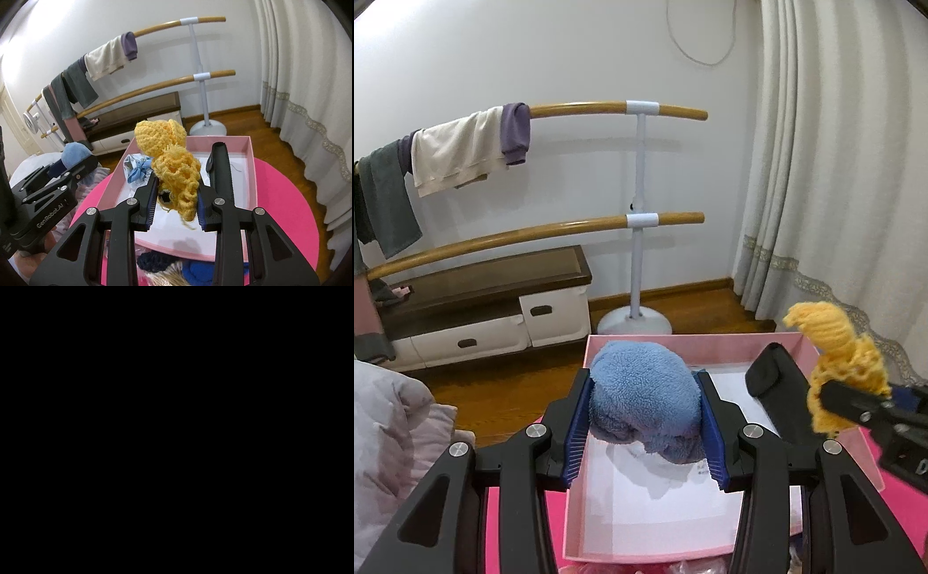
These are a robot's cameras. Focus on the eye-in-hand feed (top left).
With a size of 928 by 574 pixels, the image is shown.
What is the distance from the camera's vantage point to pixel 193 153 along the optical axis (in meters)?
0.32

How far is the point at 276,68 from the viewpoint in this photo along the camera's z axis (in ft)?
2.63

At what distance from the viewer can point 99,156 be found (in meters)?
1.60

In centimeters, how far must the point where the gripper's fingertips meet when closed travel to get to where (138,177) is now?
13.3

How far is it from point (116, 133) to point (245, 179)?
1.28m

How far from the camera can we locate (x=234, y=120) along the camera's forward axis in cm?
150.8

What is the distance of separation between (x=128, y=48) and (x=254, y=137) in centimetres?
140.4

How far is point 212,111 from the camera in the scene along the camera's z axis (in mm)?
1615

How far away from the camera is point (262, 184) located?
0.731 ft

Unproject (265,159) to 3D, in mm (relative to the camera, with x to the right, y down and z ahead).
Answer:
(818, 159, 1028)

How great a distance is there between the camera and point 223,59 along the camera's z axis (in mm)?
1159

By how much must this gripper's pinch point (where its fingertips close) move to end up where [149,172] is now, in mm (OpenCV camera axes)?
(-48, 21, 114)

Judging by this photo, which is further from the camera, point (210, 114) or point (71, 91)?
point (210, 114)

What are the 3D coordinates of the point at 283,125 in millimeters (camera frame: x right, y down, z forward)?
(1028, -156, 982)

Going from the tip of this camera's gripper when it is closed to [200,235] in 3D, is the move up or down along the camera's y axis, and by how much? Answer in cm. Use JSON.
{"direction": "down", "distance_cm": 12.1}

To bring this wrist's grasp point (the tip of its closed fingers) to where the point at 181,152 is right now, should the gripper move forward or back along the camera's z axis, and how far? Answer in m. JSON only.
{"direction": "back", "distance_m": 0.027}

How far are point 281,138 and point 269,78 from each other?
23.81 inches

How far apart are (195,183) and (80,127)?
4.871 ft

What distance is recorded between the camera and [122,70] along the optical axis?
1196 mm

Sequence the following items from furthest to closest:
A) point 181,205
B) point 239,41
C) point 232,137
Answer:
point 239,41 → point 232,137 → point 181,205

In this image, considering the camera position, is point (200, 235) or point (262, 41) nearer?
point (200, 235)

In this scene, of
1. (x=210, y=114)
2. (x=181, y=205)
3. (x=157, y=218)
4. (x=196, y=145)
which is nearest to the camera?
(x=181, y=205)

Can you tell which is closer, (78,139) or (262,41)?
(262,41)

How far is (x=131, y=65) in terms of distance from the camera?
1174 millimetres

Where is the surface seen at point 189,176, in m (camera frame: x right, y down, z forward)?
(0.011, 0.025, 0.097)

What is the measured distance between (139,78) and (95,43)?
2.141ft

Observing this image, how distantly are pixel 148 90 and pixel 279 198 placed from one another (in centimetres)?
106.9
